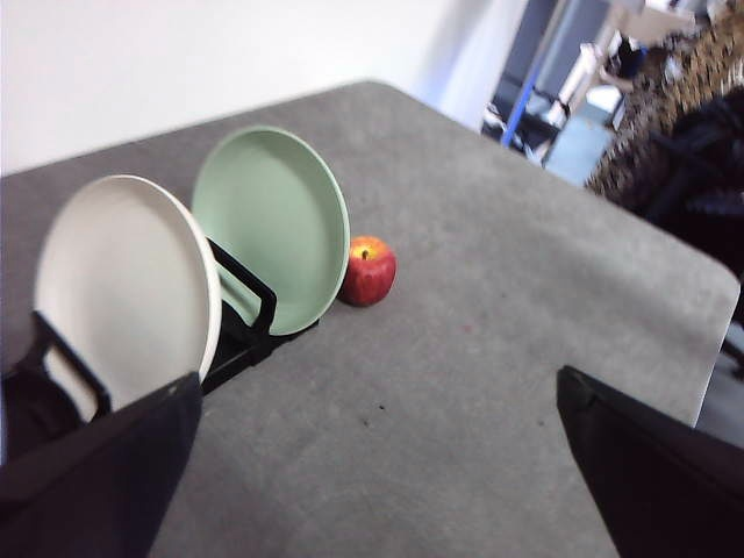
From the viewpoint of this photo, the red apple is 57.6 centimeters away.
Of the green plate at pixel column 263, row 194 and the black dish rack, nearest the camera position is the black dish rack.
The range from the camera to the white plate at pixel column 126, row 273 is 44.8 centimeters.
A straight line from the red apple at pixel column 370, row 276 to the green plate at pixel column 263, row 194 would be 14.1 centimeters long.
